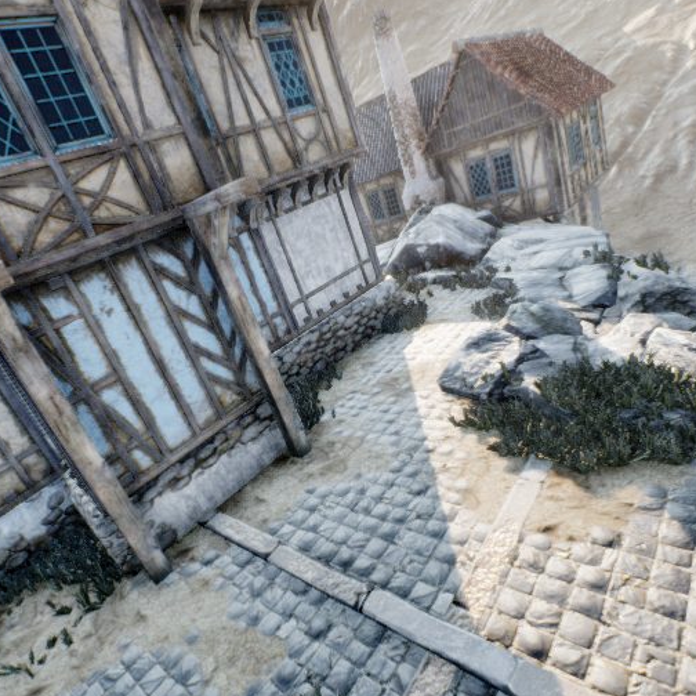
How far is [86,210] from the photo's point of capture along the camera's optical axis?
497 cm

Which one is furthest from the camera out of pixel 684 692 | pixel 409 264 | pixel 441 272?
pixel 409 264

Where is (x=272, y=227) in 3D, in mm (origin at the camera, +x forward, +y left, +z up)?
(8911, 1564, 2469)

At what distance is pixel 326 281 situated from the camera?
999 cm

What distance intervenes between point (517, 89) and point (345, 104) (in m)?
7.56

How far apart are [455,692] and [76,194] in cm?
614

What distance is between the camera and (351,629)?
418cm

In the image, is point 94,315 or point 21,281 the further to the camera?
point 94,315

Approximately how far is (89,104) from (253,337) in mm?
3446

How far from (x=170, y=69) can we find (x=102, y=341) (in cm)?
366

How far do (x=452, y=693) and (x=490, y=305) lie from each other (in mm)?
7410

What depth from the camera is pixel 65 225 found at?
484 cm

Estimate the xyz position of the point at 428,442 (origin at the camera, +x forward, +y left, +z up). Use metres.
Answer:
(6.40, -1.12, -1.34)

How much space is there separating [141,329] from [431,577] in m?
4.51

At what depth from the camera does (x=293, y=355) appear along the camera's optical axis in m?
9.16

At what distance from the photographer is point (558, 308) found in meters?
7.87

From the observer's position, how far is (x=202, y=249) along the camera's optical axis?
5.84 meters

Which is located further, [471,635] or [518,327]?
[518,327]

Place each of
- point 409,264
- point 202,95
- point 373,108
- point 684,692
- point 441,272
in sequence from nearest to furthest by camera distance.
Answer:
point 684,692 → point 202,95 → point 441,272 → point 409,264 → point 373,108

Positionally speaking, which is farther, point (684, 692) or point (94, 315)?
point (94, 315)

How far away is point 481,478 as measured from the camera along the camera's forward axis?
215 inches

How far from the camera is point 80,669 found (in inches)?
182

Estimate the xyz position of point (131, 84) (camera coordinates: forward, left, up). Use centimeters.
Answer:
(529, 270, 327)
